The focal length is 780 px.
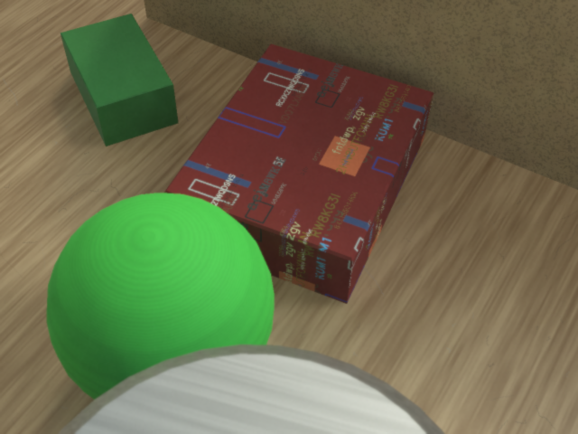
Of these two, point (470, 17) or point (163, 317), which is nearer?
point (163, 317)

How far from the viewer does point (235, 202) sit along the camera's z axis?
25.5 centimetres

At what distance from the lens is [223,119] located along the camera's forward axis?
0.915ft

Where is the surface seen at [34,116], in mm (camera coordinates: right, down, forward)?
(-103, -41, 316)

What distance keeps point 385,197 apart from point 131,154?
10.4cm

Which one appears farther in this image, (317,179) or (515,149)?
(515,149)

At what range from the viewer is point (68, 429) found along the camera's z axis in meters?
0.120

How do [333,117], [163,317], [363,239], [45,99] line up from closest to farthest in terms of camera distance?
[163,317] → [363,239] → [333,117] → [45,99]

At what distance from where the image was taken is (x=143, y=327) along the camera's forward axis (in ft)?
0.628

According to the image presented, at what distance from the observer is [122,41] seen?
31.2 centimetres

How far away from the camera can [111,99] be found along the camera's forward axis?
11.46 inches

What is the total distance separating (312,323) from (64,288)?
8.8 cm

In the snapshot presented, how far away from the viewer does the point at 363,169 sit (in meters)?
0.265

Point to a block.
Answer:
(120, 79)

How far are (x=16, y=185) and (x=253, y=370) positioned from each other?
19.7 cm

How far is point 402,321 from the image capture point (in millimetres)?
258

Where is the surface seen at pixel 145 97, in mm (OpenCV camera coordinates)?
(-54, -45, 296)

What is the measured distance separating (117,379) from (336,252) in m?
0.080

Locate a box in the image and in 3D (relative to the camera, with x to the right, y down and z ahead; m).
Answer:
[310, 164], at (0.007, -0.018, 0.266)
